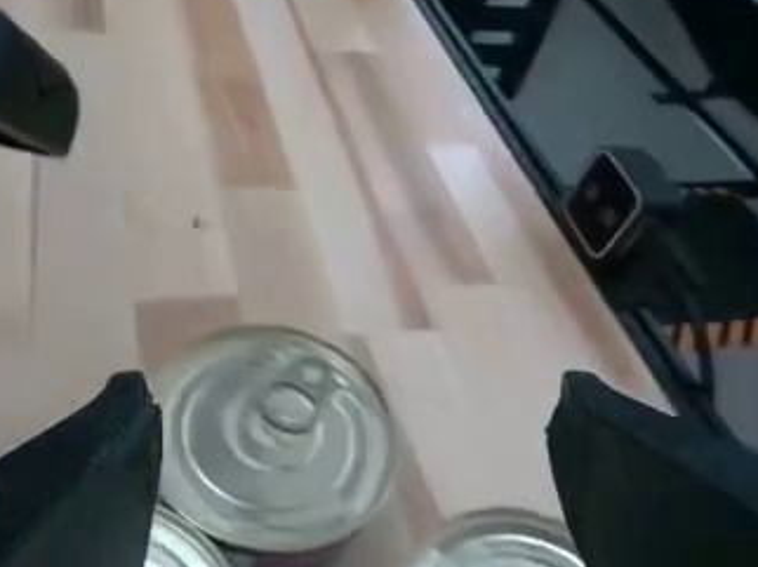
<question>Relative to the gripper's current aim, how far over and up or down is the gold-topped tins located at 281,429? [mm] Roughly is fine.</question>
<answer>Correction is 11 millimetres left and 78 millimetres down.</answer>
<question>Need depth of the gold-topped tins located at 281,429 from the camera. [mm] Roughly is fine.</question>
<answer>Roughly 256 millimetres from the viewpoint.</answer>
